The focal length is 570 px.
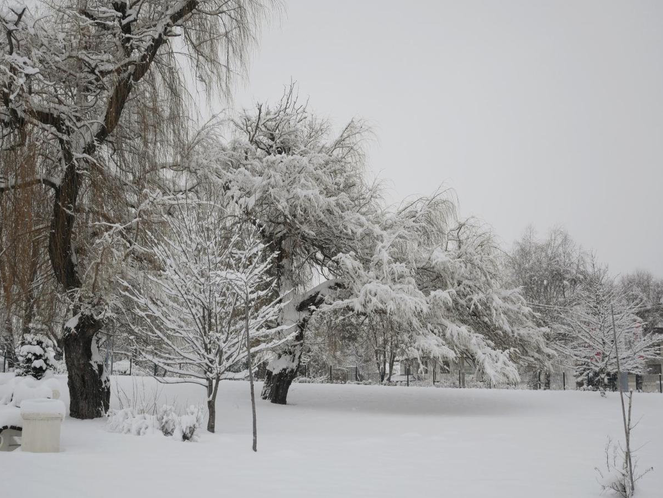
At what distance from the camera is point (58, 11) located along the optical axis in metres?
8.55

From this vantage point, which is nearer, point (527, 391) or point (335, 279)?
point (335, 279)

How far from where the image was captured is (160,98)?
9763 millimetres

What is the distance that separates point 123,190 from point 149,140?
1006mm

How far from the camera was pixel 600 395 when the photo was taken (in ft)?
63.7

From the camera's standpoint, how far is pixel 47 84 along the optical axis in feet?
25.1

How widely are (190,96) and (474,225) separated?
8620mm

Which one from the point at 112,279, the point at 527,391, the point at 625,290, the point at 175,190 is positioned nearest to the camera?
the point at 112,279

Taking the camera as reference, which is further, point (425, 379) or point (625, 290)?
point (625, 290)

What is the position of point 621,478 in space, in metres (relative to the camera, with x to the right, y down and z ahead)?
(3.19, 2.52, 6.30)

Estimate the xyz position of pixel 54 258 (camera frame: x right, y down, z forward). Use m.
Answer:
(-4.51, 0.16, 9.30)

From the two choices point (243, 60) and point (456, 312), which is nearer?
point (243, 60)

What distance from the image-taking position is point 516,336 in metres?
15.0

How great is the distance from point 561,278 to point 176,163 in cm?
2869

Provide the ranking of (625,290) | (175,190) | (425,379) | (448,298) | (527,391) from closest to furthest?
1. (175,190)
2. (448,298)
3. (527,391)
4. (425,379)
5. (625,290)

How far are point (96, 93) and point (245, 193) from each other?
4889 millimetres

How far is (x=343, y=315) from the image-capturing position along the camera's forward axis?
14532 millimetres

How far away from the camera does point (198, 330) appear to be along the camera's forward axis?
906cm

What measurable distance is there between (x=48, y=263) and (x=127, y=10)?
4479 millimetres

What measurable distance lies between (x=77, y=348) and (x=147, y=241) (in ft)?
8.37

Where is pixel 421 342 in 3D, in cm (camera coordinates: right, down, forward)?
(209, 217, 1331)

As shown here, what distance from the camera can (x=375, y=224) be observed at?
14.5m

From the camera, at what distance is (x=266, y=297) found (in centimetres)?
1319
